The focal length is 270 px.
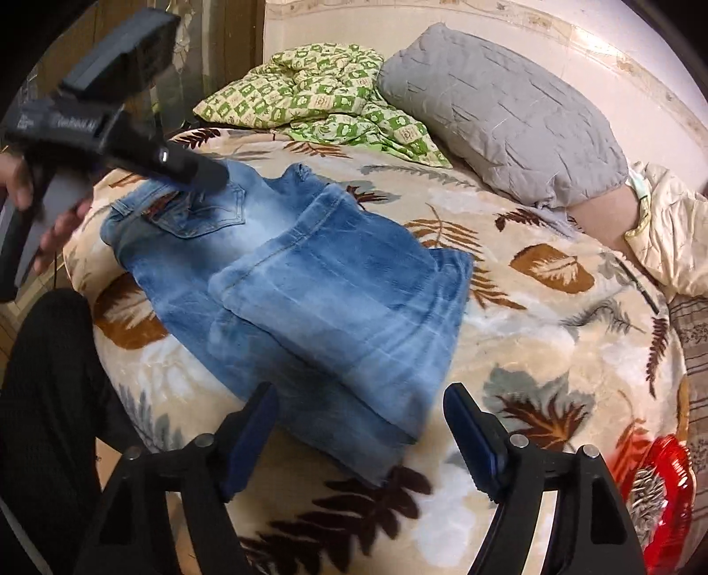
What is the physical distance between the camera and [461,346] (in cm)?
21.0

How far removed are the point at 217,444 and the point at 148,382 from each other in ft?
0.55

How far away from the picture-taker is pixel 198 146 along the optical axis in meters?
0.48

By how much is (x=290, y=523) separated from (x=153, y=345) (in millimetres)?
181

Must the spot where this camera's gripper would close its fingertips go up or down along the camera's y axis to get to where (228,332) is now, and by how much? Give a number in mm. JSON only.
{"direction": "up", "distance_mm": 23}

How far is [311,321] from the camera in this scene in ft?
0.56

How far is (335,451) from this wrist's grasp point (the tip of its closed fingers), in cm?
4.4

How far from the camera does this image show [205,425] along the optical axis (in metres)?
0.16

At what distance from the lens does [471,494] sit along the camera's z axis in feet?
0.46

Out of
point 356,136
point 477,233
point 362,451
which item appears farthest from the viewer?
point 356,136

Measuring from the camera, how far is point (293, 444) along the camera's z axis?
157mm

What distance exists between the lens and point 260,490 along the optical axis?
13.8 cm

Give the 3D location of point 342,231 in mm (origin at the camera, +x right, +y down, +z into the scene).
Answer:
(-14, -69, 227)

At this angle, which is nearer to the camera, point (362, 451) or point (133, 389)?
point (362, 451)

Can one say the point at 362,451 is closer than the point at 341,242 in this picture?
Yes

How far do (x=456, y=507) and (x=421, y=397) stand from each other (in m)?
0.08

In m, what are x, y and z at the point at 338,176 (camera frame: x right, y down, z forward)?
(-0.032, -0.218, 0.401)

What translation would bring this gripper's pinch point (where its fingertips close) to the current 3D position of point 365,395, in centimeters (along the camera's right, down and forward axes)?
(0.3, 1.2, 2.2)

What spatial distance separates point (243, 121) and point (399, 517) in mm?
766

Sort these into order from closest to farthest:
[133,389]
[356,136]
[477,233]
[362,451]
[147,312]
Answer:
[362,451]
[133,389]
[147,312]
[477,233]
[356,136]

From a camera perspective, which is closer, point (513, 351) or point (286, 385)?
point (286, 385)

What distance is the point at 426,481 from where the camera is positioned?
0.478 feet

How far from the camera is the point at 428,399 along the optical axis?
159 millimetres

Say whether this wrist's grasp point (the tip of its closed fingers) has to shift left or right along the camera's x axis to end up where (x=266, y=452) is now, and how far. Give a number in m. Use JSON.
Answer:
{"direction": "left", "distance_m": 0.061}

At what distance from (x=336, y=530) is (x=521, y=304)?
10.69 inches

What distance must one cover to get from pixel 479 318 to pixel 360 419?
15.6 cm

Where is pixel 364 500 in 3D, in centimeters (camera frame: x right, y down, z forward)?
(0.4, 11.6, 13.8)
